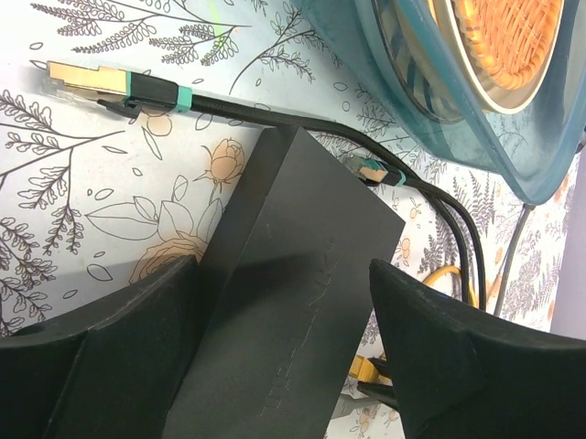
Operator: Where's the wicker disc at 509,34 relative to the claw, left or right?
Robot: right
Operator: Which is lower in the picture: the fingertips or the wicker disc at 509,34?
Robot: The fingertips
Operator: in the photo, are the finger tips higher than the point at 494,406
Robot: Yes
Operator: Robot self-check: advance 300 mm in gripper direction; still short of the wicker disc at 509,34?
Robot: No
